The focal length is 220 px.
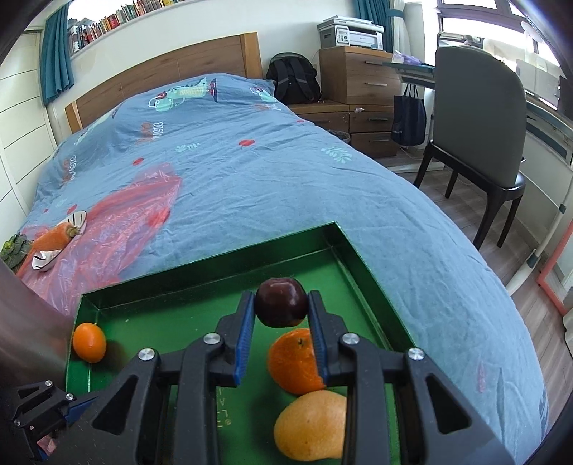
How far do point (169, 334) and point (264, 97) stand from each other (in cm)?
116.9

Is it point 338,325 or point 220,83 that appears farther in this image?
point 220,83

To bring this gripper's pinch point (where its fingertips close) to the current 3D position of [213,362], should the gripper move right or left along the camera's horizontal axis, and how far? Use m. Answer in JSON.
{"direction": "left", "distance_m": 0.025}

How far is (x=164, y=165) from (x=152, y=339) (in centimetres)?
43.1

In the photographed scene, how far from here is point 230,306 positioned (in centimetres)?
18.9

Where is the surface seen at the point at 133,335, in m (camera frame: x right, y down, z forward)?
(-0.147, 0.096, 0.170)

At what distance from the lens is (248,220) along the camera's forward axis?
268 millimetres

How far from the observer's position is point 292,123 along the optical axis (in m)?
0.635

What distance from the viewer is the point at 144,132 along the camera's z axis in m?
0.768

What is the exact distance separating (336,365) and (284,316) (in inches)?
1.71

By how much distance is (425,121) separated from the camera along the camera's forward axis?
1081mm

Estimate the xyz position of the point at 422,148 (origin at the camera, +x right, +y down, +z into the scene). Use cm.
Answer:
(108.9, -70.6, 132.7)

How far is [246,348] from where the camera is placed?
85 millimetres

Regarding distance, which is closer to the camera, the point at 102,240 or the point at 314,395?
the point at 314,395

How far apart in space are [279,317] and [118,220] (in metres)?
0.348

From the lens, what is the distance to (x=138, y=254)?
23.7cm

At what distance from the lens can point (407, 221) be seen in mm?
229

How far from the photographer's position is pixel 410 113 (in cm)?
101.9

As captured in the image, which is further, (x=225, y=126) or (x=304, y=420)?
(x=225, y=126)

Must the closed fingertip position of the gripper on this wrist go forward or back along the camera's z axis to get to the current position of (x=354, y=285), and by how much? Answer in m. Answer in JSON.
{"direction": "forward", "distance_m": 0.055}

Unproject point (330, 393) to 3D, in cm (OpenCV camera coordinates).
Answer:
(2.7, 8.3, 9.6)

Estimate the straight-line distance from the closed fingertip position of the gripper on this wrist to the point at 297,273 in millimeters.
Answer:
79

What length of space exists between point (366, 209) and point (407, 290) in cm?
12.2

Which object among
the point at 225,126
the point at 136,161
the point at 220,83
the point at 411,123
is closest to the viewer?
the point at 136,161

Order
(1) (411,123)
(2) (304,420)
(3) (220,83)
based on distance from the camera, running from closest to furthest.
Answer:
1. (2) (304,420)
2. (3) (220,83)
3. (1) (411,123)

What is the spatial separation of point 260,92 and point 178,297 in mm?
1166

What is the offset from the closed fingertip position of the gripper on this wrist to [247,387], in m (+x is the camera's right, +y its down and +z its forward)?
(-0.025, 0.072, 0.006)
